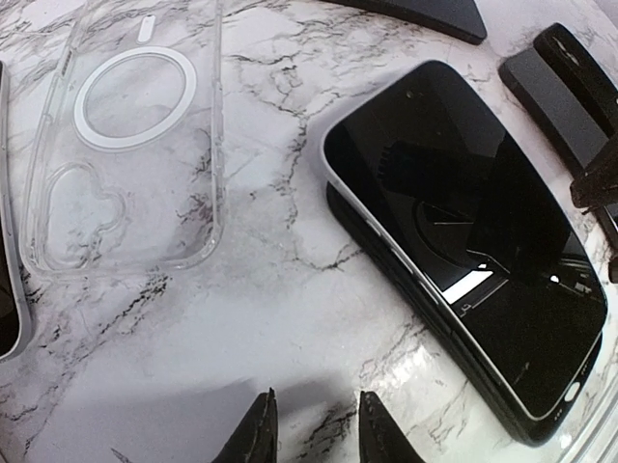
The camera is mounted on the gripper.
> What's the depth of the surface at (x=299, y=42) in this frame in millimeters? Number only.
132
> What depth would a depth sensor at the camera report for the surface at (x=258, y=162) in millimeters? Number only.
115
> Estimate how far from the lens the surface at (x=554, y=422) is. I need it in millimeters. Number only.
100
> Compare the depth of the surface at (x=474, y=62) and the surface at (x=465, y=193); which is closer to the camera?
surface at (x=465, y=193)
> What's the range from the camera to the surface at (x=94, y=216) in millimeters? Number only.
99
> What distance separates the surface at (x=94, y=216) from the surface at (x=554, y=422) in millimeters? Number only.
205
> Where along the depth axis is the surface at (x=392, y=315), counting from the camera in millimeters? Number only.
111
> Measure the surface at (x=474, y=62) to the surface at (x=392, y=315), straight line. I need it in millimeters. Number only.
150
